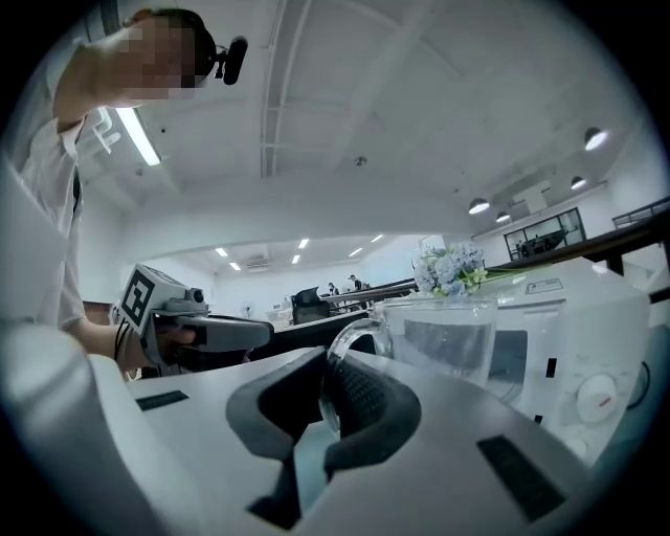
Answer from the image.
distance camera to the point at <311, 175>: 2807mm.
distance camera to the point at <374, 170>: 3012mm.
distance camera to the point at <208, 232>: 2163mm.
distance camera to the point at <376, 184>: 3220mm.
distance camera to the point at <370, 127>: 2015mm.
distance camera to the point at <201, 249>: 2181mm.
